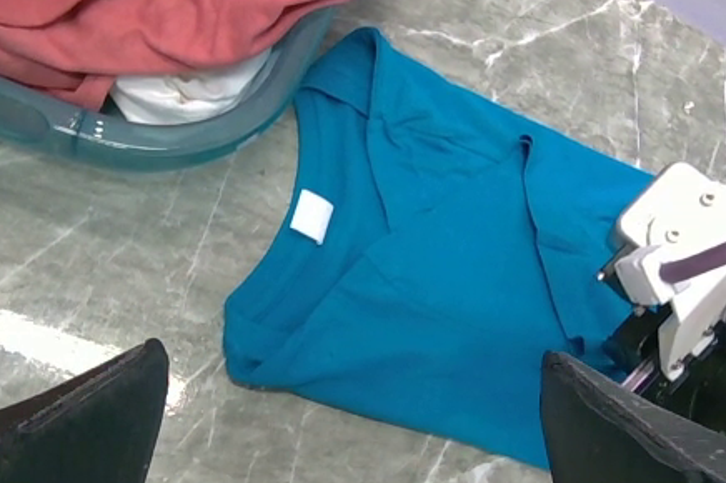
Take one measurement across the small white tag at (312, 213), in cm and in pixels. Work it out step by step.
Actual size ≈ 2.5 cm
Edges: (306, 235), (319, 195)
Size in pixels = √((319 - 306)² + (235 - 195)²) = 42 px
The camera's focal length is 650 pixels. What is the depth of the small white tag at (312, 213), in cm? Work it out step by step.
Distance from the camera = focal length × actual size / size in pixels = 650 × 2.5 / 42 = 38.7 cm
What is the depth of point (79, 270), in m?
0.333
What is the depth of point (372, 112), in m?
0.413
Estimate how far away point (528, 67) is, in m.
0.488
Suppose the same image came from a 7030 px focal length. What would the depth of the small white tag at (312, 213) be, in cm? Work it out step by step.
Distance from the camera = focal length × actual size / size in pixels = 7030 × 2.5 / 42 = 418.5 cm
